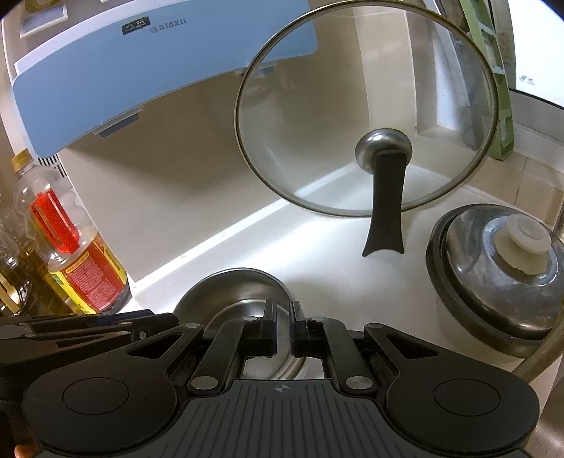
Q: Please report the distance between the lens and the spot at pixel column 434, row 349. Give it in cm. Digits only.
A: 6.6
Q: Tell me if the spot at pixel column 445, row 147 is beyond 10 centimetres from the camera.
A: Yes
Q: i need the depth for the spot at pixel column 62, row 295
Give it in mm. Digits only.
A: 350
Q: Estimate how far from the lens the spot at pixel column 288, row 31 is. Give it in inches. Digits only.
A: 6.8
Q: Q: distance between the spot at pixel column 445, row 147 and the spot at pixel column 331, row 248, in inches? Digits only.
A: 9.8
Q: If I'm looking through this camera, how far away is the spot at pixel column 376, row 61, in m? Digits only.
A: 0.340
